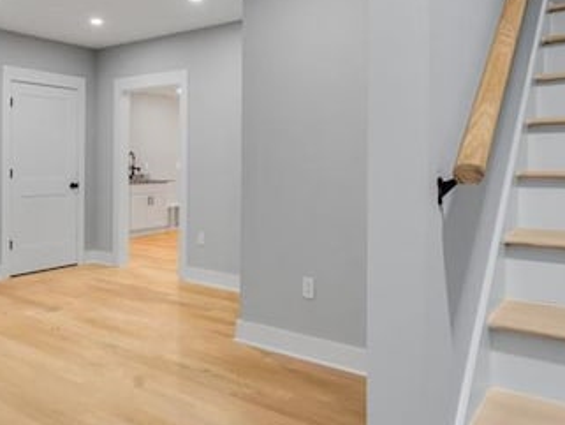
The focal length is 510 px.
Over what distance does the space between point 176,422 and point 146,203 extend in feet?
20.7

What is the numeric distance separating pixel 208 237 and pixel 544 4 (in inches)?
140

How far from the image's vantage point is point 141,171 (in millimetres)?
8766

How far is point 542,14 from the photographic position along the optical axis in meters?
2.45

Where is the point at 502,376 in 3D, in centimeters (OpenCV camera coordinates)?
(62, 46, 152)

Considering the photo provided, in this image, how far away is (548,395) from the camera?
1.46m

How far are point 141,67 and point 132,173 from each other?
322cm

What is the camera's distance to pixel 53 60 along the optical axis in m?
5.57

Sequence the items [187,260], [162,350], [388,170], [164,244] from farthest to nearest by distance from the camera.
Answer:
[164,244], [187,260], [162,350], [388,170]

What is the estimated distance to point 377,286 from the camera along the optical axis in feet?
3.94

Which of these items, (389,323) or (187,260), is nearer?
(389,323)

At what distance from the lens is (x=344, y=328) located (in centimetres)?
322

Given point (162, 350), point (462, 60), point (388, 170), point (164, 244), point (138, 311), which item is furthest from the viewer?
point (164, 244)

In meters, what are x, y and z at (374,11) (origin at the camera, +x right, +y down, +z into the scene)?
(0.21, -0.47, 1.17)

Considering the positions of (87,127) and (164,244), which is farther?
(164,244)

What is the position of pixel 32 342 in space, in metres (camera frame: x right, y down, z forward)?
(-1.71, 0.87, 3.49)

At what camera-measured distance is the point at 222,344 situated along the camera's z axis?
3.54 meters

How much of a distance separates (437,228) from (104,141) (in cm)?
545

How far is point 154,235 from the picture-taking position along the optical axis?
8.46 metres

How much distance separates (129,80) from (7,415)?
407 centimetres

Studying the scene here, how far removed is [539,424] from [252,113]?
8.44ft

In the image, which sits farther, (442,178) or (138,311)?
(138,311)

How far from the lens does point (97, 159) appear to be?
19.8 feet
